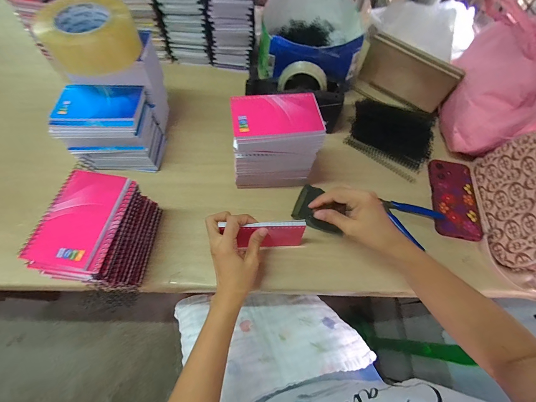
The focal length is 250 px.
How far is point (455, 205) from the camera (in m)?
0.48
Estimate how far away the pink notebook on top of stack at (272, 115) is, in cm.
37.5
